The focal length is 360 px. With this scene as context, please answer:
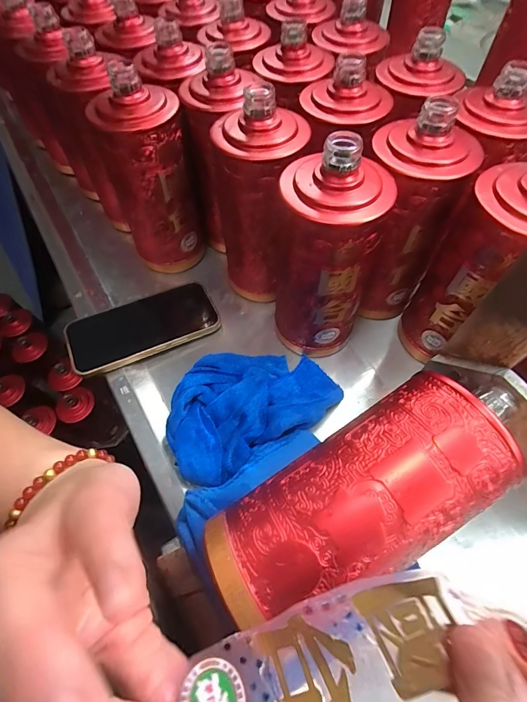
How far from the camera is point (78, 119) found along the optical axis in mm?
414

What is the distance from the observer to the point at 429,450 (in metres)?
0.192

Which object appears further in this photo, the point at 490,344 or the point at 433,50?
the point at 433,50

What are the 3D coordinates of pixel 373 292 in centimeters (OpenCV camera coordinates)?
(11.4, -6.1, 37.5)

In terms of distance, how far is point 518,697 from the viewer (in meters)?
0.095

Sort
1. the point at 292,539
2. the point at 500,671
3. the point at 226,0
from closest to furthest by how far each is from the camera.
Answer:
the point at 500,671, the point at 292,539, the point at 226,0

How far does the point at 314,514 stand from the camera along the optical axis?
0.623 feet

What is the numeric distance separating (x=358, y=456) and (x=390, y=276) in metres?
0.217

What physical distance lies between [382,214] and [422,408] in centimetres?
13.4

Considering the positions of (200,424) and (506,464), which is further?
(200,424)

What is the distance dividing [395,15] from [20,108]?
1.963ft

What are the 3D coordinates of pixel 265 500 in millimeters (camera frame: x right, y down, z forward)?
(1, 87, 208)

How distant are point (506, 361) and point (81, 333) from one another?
1.330 ft

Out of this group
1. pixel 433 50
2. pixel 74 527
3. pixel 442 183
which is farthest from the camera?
pixel 433 50

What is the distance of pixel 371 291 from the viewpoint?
374 mm

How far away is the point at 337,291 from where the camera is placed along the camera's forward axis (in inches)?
11.74

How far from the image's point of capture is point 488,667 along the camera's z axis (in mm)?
98

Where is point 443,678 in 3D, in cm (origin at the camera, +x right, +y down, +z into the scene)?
(5.6, 10.1, 11.1)

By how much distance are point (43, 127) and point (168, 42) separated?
0.285 meters

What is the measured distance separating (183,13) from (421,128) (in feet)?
1.307

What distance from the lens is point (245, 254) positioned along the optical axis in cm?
37.0

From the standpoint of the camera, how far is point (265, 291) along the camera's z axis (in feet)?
1.353

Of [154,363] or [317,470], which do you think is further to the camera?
[154,363]
